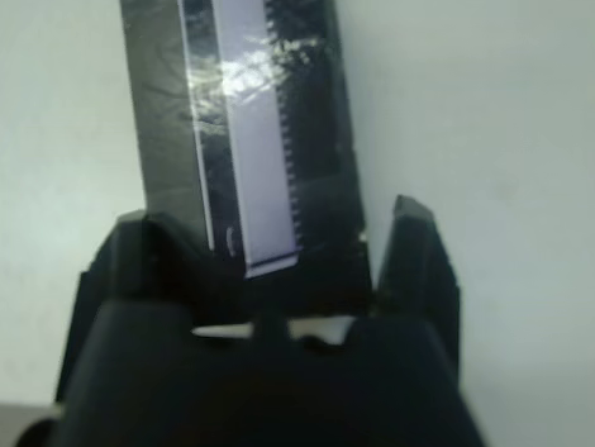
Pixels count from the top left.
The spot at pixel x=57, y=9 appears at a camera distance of 120 mm.
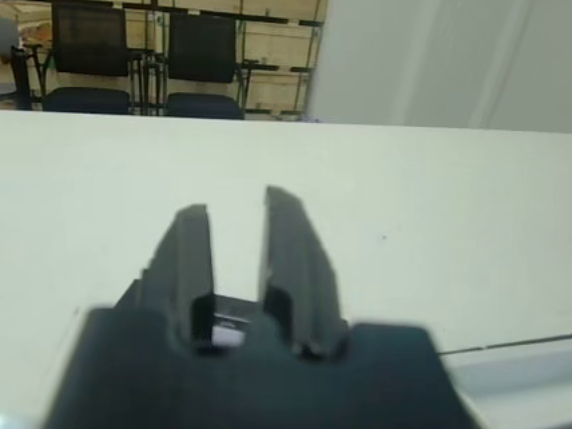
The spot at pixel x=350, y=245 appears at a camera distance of 302 mm.
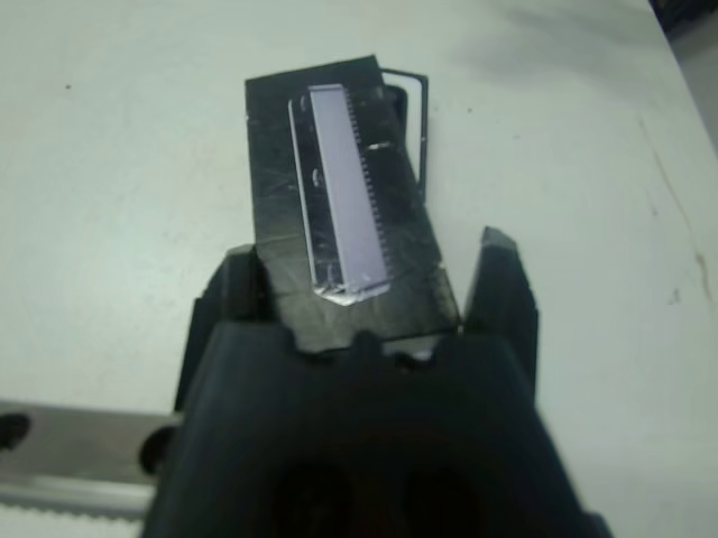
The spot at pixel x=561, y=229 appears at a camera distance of 163 mm.
